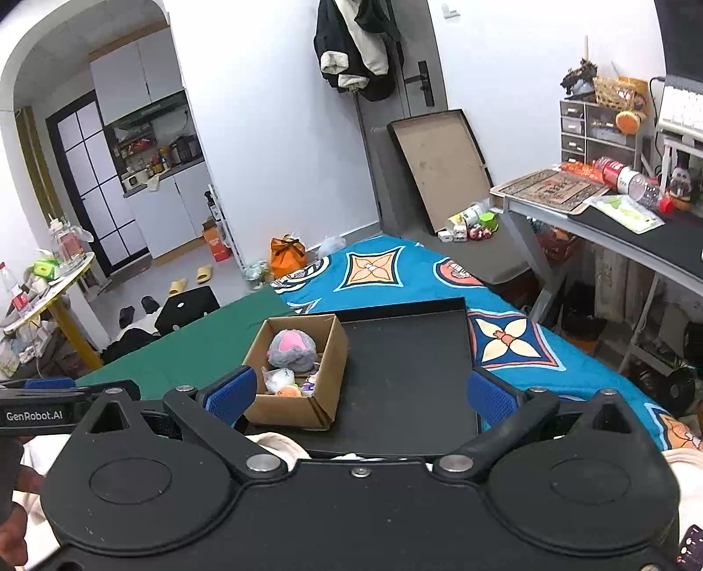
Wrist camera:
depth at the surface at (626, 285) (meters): 0.63
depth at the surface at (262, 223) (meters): 1.78
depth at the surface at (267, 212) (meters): 1.77
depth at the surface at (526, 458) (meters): 0.05
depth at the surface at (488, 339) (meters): 0.59
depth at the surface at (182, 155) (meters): 2.51
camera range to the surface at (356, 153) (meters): 1.86
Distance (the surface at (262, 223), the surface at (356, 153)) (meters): 0.70
